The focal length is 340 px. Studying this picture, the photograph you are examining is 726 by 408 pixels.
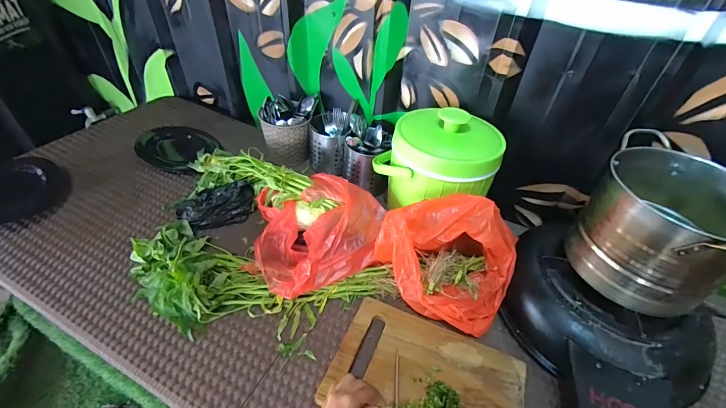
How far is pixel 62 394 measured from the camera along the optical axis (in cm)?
125.8

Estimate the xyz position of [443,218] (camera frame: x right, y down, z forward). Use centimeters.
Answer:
(14.4, 2.6, 61.4)

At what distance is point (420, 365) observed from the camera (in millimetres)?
560

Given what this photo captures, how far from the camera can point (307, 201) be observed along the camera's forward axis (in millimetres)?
724

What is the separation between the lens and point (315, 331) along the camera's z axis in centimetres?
61.1

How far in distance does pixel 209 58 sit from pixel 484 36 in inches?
31.82

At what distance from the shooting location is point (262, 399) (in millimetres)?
525

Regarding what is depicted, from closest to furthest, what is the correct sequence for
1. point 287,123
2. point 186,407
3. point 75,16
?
point 186,407 < point 287,123 < point 75,16

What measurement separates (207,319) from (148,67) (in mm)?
987

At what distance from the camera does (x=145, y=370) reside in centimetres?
54.3

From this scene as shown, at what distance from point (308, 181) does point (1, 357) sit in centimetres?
146.0

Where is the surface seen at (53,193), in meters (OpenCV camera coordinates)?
(-0.723, -0.024, 0.805)

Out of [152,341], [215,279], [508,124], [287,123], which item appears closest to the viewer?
[152,341]

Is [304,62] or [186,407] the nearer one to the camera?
[186,407]

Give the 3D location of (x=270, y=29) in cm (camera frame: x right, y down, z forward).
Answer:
(-24.2, -45.7, 90.1)

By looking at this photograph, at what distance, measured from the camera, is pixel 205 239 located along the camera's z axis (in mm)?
729

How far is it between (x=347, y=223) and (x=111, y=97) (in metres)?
1.35

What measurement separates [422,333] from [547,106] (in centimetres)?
51.3

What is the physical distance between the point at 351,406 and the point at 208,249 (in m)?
0.45

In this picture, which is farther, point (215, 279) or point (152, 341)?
point (215, 279)

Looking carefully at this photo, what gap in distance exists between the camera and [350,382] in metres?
0.50

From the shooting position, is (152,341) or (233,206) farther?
(233,206)

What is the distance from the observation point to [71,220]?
782 mm
